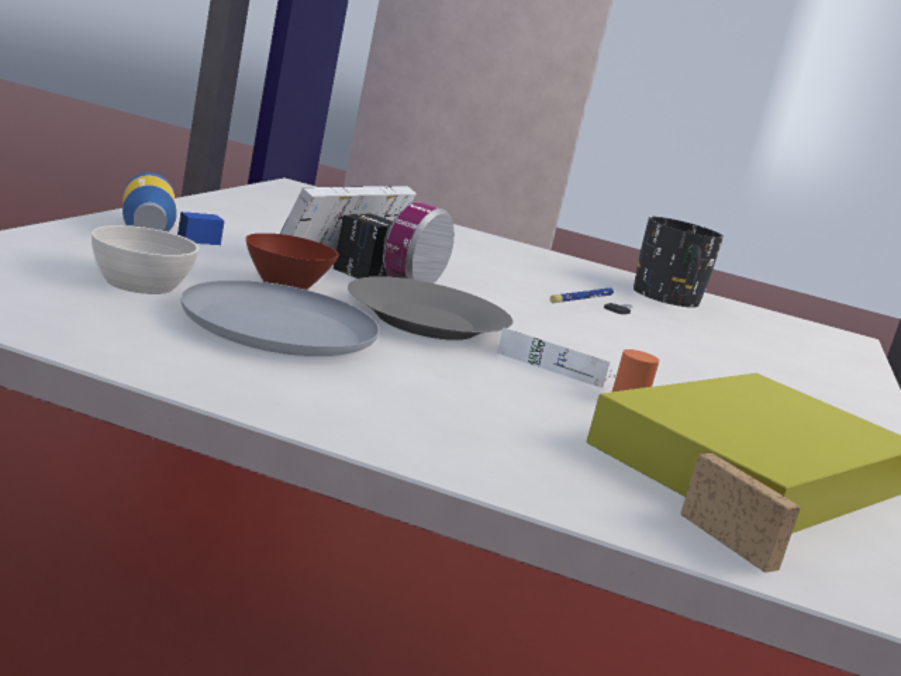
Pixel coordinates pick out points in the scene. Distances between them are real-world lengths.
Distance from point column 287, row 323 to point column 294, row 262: 3 in
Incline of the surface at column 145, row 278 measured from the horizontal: 64 degrees
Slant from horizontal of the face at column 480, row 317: 26 degrees
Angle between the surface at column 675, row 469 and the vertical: 0 degrees
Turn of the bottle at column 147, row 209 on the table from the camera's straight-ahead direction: 19 degrees
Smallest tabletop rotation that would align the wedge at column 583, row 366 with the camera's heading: 71 degrees
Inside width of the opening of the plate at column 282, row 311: 6 in
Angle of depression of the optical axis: 16 degrees
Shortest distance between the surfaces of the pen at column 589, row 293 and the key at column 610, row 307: 1 in
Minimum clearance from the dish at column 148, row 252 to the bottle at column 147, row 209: 3 in
